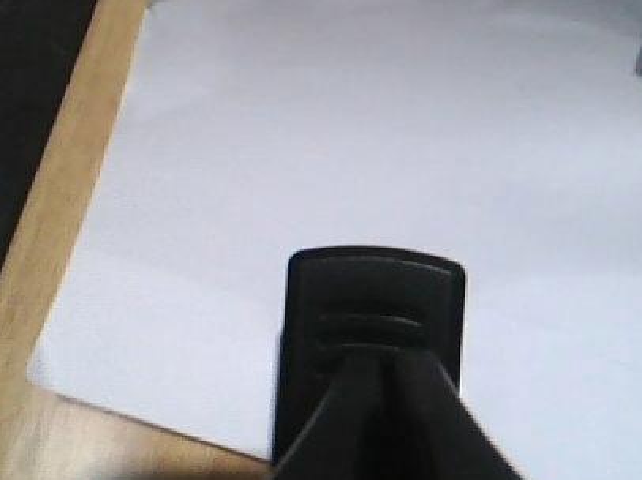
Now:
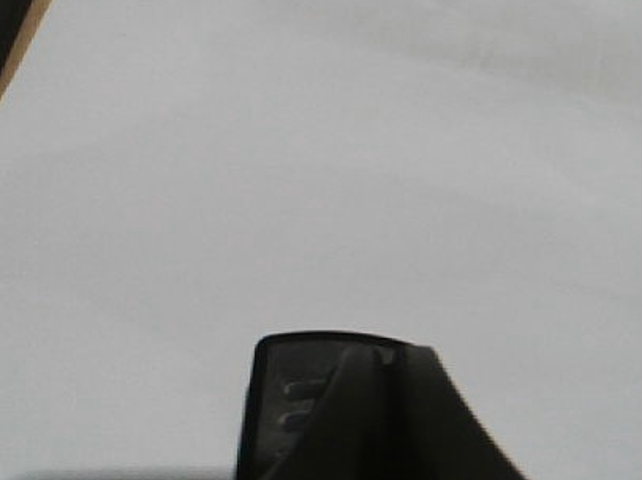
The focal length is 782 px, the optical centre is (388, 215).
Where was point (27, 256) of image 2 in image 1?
[113, 194]
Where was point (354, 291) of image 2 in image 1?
[388, 221]
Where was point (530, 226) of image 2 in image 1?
[540, 164]
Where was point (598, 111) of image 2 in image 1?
[602, 63]
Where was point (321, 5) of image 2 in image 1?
out of view
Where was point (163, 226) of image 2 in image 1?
[225, 168]
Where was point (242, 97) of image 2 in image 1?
[288, 57]
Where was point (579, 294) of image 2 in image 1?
[582, 221]
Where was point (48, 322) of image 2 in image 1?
[133, 248]
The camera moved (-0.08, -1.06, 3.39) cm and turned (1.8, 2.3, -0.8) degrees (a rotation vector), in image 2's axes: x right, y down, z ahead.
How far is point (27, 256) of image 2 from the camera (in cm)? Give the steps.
In image 1: (113, 194)
Lens distortion: small
Without the rotation = (113, 194) rotated by (-1.8, -2.3, 0.8) degrees = (77, 214)
Shift in x = 77 − 27 = 50 px
Pixels from centre = 77 − 388 = -311 px
Depth = (focal length × move right − pixels from centre × move ahead) / shift = (782 × (-0.08) − (-311) × 3.39) / 50 = (-62.56 − (-1054.29)) / 50 = 991.73 / 50 = 19.8 cm
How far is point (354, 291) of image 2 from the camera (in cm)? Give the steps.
In image 1: (388, 221)
Lens distortion: small
Without the rotation = (388, 221) rotated by (-1.8, -2.3, 0.8) degrees = (356, 245)
Shift in y = 245 − 291 = -46 px
Pixels from centre = 245 − 215 = 30 px
Depth = (focal length × move down − pixels from centre × move ahead) / shift = (782 × (-1.06) − 30 × 3.39) / (-46) = (-828.92 − 101.7) / (-46) = -930.62 / (-46) = 20.2 cm
